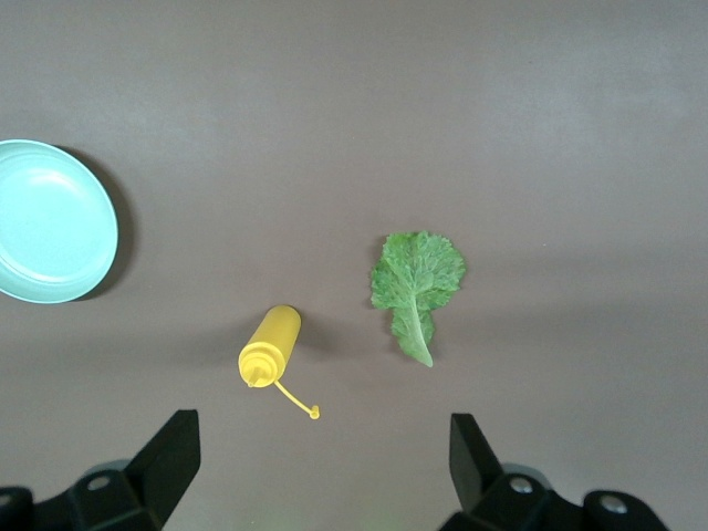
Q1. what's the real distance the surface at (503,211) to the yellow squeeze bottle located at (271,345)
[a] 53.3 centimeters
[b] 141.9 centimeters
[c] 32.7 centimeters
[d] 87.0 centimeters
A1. c

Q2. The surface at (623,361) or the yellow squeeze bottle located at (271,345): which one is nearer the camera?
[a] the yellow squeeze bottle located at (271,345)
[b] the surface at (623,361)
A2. a

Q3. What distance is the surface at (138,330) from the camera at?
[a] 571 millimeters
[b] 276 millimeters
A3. a

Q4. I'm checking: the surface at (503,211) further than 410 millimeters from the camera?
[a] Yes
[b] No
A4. a

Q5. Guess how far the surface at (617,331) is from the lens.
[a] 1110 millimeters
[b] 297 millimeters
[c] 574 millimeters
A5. c

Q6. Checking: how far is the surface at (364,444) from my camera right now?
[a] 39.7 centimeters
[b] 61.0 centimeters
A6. b

